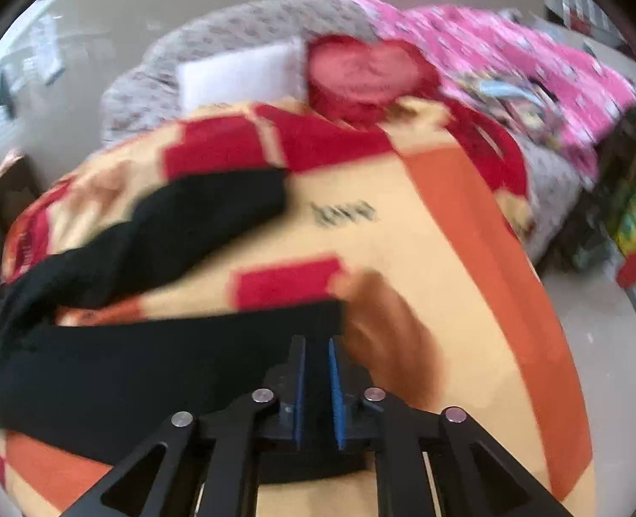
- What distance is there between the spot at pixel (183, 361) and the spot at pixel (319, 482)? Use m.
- roughly 0.103 m
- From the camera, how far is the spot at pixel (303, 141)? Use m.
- roughly 0.247 m
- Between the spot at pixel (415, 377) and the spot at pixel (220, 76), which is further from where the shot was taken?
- the spot at pixel (220, 76)
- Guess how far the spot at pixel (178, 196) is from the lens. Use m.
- roughly 0.198 m
